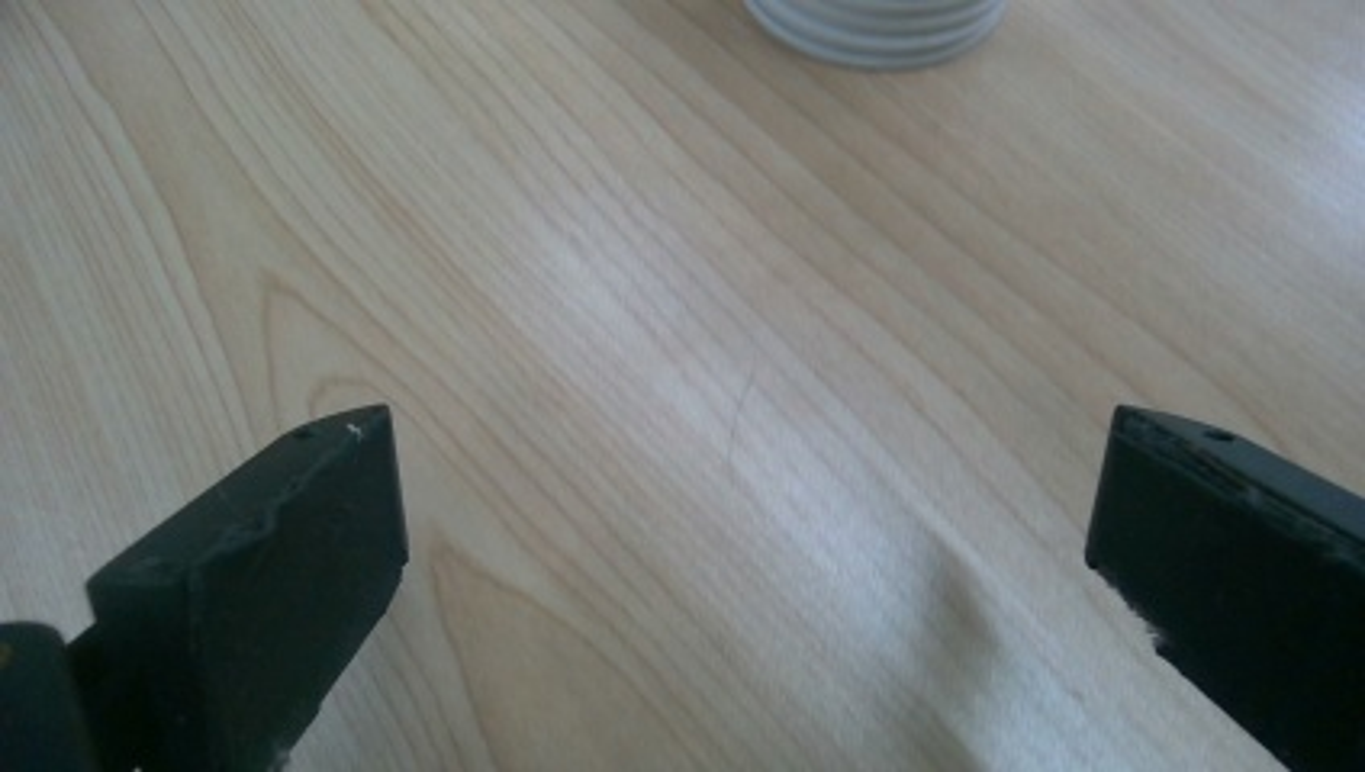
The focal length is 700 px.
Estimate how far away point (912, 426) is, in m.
0.131
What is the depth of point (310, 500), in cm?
6.9
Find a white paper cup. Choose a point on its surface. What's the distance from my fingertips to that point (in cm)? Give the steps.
Where the fingertips would meet: at (736, 426), depth ≈ 11.2 cm
White paper cup: at (861, 33), depth ≈ 16.4 cm
Forward = object depth − fingertip depth = 16.4 − 11.2 = 5.2 cm
Right of the fingertips ≈ 3.4 cm
Down from the fingertips ≈ -8.9 cm
Straight-line distance = √(forward² + right² + down²) = √(5.2² + 3.4² + (-8.9)²) = 10.9 cm
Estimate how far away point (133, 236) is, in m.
0.154
